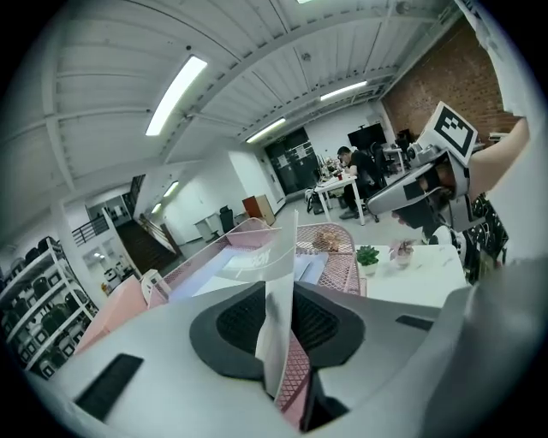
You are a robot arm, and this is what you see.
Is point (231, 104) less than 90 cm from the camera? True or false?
False
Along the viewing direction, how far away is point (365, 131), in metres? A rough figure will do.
About 3.07 m
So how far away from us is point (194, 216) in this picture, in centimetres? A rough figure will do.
About 427 cm
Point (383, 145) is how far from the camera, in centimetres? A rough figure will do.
About 301 cm
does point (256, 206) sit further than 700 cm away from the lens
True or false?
False
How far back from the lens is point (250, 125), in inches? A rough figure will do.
About 121 in
